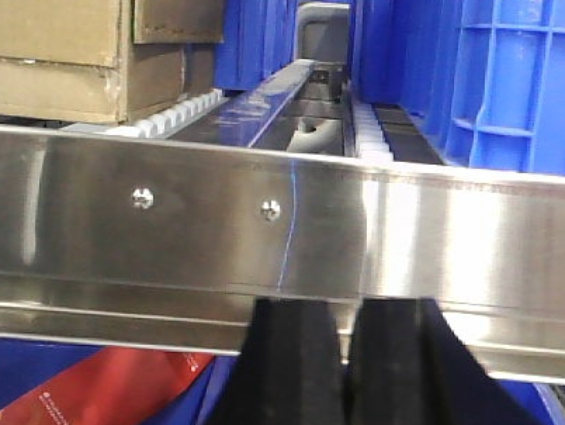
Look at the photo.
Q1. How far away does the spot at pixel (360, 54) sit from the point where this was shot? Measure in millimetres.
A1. About 845 mm from the camera.

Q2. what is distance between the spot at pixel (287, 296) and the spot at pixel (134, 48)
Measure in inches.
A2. About 9.2 in.

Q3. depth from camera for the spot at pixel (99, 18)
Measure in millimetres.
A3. Maybe 437 mm.

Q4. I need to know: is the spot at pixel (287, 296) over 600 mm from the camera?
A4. No.

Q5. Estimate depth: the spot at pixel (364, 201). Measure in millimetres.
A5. I'd estimate 305 mm.

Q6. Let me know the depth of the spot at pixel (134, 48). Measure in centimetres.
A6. Its depth is about 46.6 cm.

